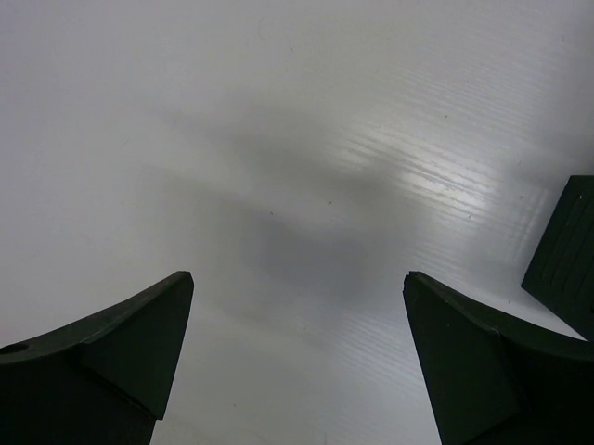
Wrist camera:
### Work out which of the spot at 507,387 and the spot at 226,276 is closer to the camera.
A) the spot at 226,276 B) the spot at 507,387
B

### Which is nearer to us in this shot, the spot at 491,144 or the spot at 362,342?
A) the spot at 362,342 B) the spot at 491,144
B

### i need the depth for the spot at 178,44
A) 49.0cm B) 24.9cm C) 96.3cm
B

### Estimate the camera's range to the spot at 278,299.
A) 26.1cm B) 64.0cm C) 40.9cm
A

### how far away is the spot at 213,139 from the camera in this shot
A) 13.0cm B) 25.4cm C) 6.7cm
B

